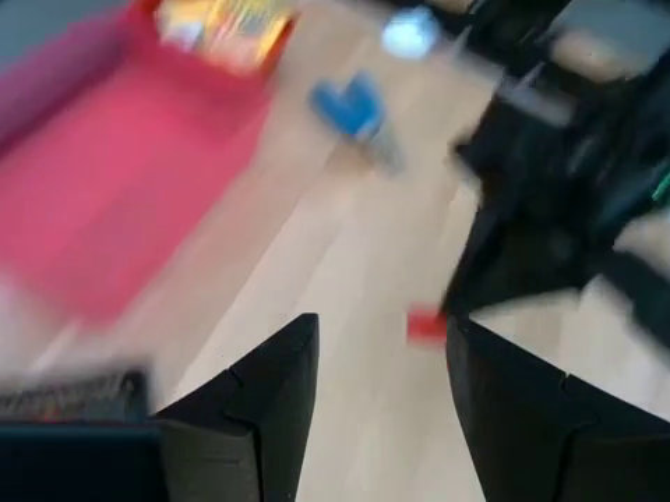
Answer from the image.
Where along the depth axis is the point at column 370, row 434, counting from the camera? -> 13.7 inches
what is distance of the point at column 607, row 371 to the camera -> 16.7 inches
Estimate the real-world distance between the point at column 607, row 371 and the point at column 365, row 60. -> 17.8 inches
Find which of the point at column 365, row 60 and the point at column 346, row 138 lies farther from the camera. -> the point at column 365, row 60
Give me the range from the camera to the point at column 244, row 198. -> 17.1 inches
How far is it from the point at column 370, row 434 over to the point at column 346, row 138? -> 12.2 inches
What's the depth of the point at column 208, row 162 in this frame? -> 17.5 inches
Work out how far the point at column 76, row 232 is from the camera's viewpoint. -> 14.9 inches
